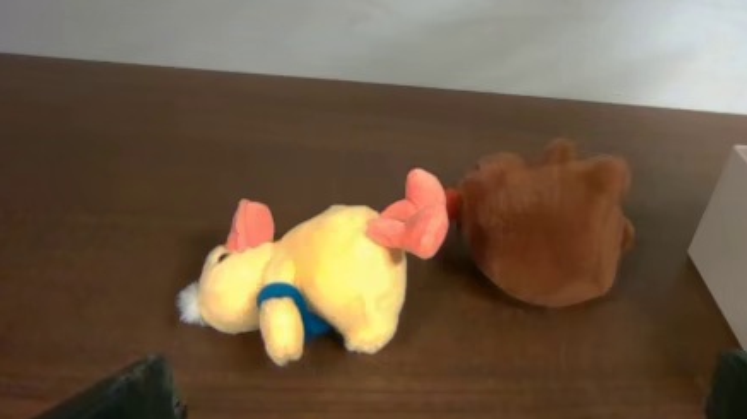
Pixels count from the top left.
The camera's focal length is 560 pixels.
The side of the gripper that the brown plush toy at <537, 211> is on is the right.
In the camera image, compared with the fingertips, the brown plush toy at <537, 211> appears higher.
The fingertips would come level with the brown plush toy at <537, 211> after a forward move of 21.8cm.
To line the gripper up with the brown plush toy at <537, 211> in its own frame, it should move 5.1cm right and 8.5cm down.
